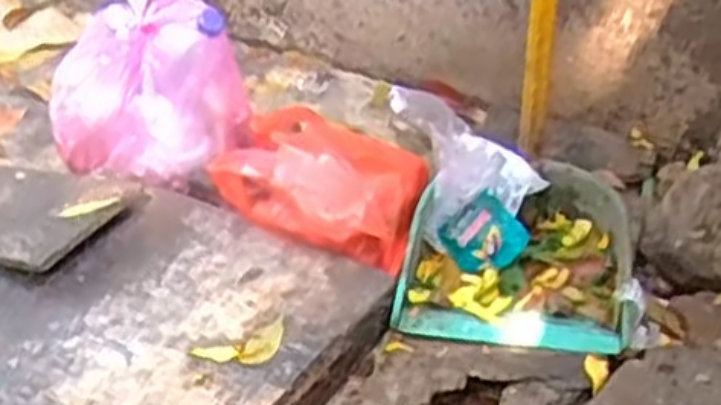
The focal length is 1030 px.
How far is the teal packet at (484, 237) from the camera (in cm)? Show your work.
Opposite edges: (456, 264), (515, 215)
Actual size ≈ 9.4 cm
Size in pixels = √((515 - 456)² + (264 - 215)²) = 77 px
Distance = focal length × actual size / size in pixels = 1030 × 9.4 / 77 = 125.7 cm
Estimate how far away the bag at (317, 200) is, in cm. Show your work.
Opposite edges: (211, 161), (409, 234)
Actual size ≈ 26.1 cm
Size in pixels = √((409 - 211)² + (234 - 161)²) = 211 px
Distance = focal length × actual size / size in pixels = 1030 × 26.1 / 211 = 127.4 cm
